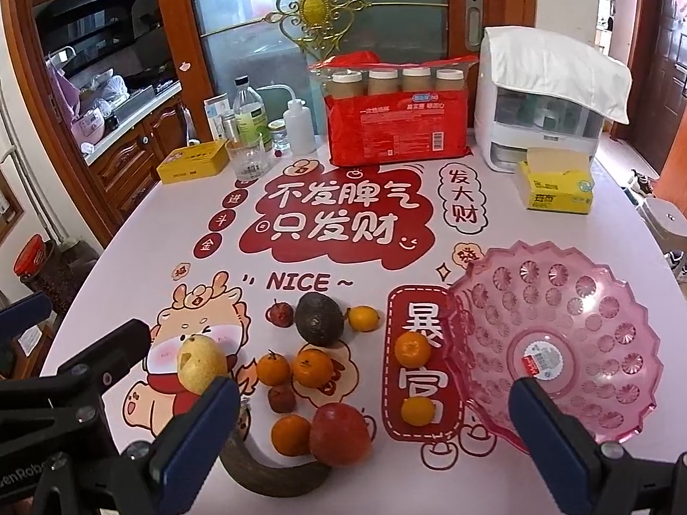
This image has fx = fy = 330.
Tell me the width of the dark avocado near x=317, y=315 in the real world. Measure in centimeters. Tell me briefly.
roughly 6 centimeters

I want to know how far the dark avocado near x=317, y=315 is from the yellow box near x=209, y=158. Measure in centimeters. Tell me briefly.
Best guess: 54 centimeters.

